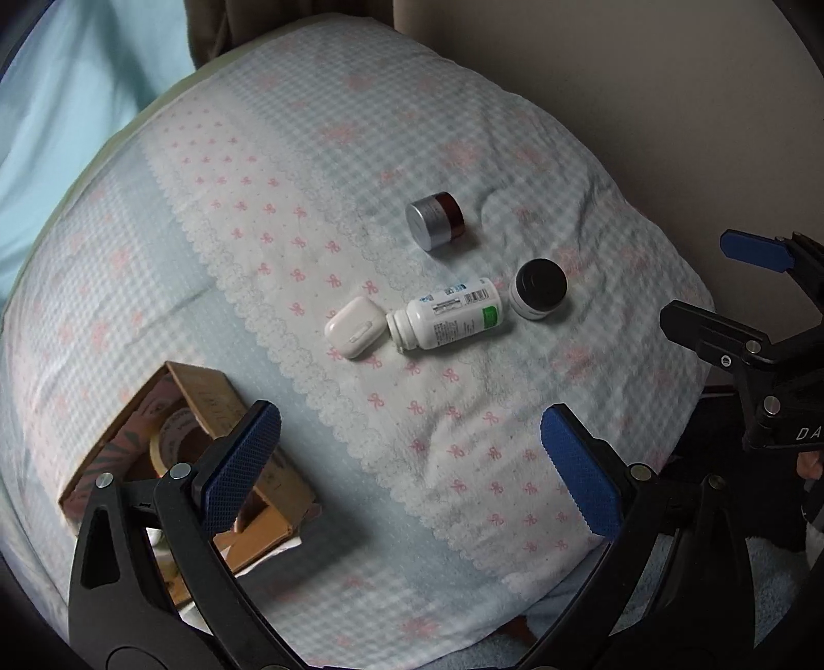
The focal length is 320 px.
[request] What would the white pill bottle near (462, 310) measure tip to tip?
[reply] Estimated 10.4 cm.
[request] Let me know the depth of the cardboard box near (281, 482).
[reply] Somewhere near 22.5 cm.
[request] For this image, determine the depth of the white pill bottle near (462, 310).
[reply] The depth is 28.0 cm.
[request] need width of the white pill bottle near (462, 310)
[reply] 4.8 cm
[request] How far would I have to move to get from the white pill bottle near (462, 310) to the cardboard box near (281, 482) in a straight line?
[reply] Approximately 22.0 cm.
